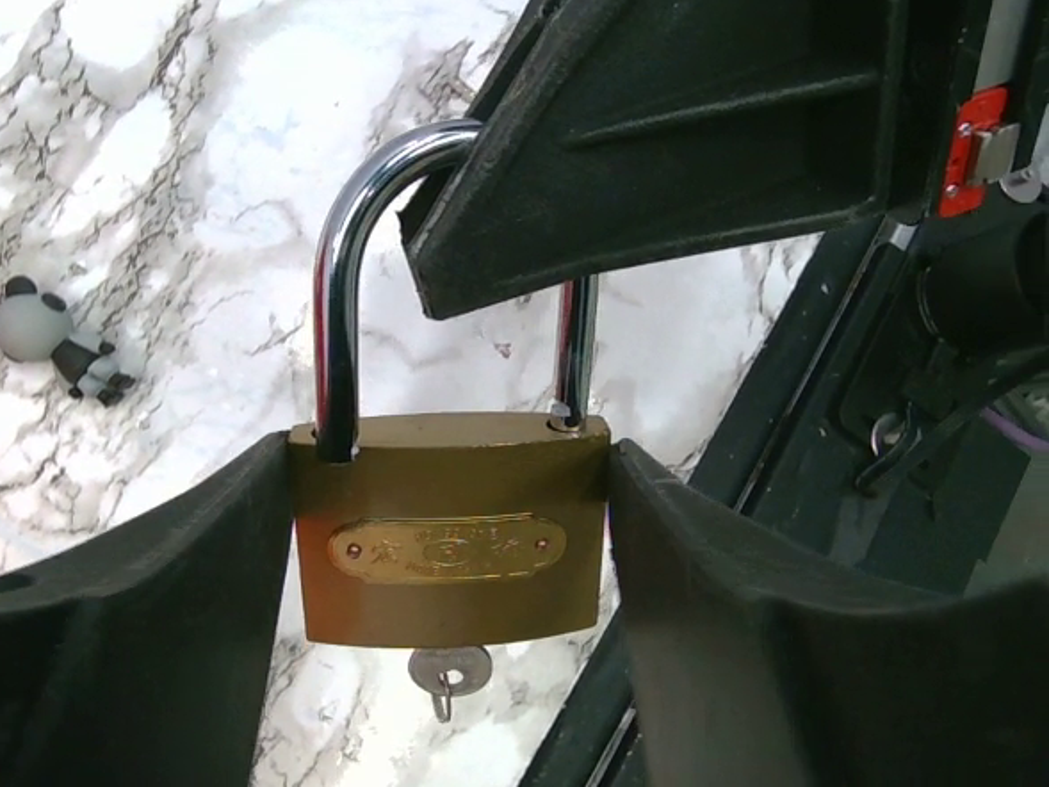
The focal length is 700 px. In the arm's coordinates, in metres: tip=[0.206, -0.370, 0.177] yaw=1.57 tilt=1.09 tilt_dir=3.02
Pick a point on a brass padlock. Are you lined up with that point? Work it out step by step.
Brass padlock: at (449, 527)
Going straight down, the gripper lands at: (454, 456)
Error right in the picture ~ -0.002 m
Error up in the picture ~ -0.014 m
Picture right, in the arm's axes = (cos(yaw), sin(yaw)) = (cos(1.57), sin(1.57)) = (0.001, 1.000)
Picture up, in the arm's axes = (-sin(yaw), cos(yaw)) = (-1.000, 0.001)
Move = error right * picture right + error up * picture up = -0.002 * (0.001, 1.000) + (-0.014) * (-1.000, 0.001) = (0.014, -0.002) m
New position = tip + move = (0.206, -0.370) + (0.014, -0.002) = (0.220, -0.372) m
Length of the move = sqrt(0.014**2 + (-0.002)**2) = 0.014 m
Lined up (within 0.02 m)? 0.014 < 0.02, so yes
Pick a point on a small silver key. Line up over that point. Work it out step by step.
Small silver key: at (433, 666)
Going straight down, the gripper lands at: (454, 456)
Error right in the picture ~ 0.002 m
Error up in the picture ~ -0.049 m
Picture right, in the arm's axes = (cos(yaw), sin(yaw)) = (cos(1.57), sin(1.57)) = (0.001, 1.000)
Picture up, in the arm's axes = (-sin(yaw), cos(yaw)) = (-1.000, 0.001)
Move = error right * picture right + error up * picture up = 0.002 * (0.001, 1.000) + (-0.049) * (-1.000, 0.001) = (0.049, 0.002) m
New position = tip + move = (0.206, -0.370) + (0.049, 0.002) = (0.255, -0.368) m
Length of the move = sqrt(0.049**2 + 0.002**2) = 0.049 m
Lined up before moving (within 0.02 m)? 0.049 >= 0.02, so no
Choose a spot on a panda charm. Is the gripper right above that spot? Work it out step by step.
Panda charm: at (29, 324)
Going straight down, the gripper lands at: (454, 456)
Error right in the picture ~ -0.137 m
Error up in the picture ~ 0.057 m
Picture right, in the arm's axes = (cos(yaw), sin(yaw)) = (cos(1.57), sin(1.57)) = (0.001, 1.000)
Picture up, in the arm's axes = (-sin(yaw), cos(yaw)) = (-1.000, 0.001)
Move = error right * picture right + error up * picture up = -0.137 * (0.001, 1.000) + 0.057 * (-1.000, 0.001) = (-0.057, -0.137) m
New position = tip + move = (0.206, -0.370) + (-0.057, -0.137) = (0.149, -0.507) m
Length of the move = sqrt((-0.057)**2 + (-0.137)**2) = 0.148 m
Lined up (within 0.02 m)? 0.148 >= 0.02, so no
